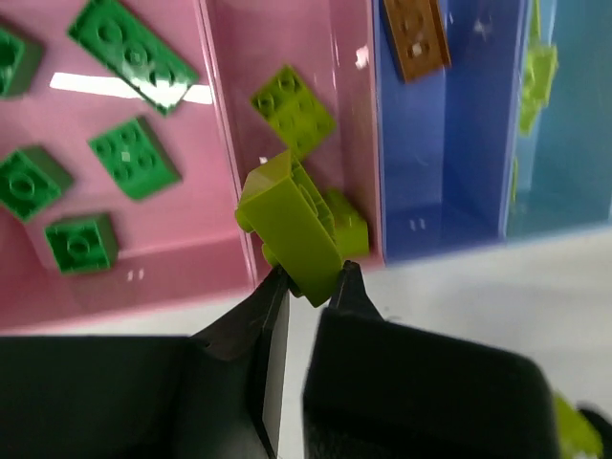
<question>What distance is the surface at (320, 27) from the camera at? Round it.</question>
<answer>Roughly 0.23 m.</answer>
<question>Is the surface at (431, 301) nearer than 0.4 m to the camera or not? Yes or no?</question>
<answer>yes</answer>
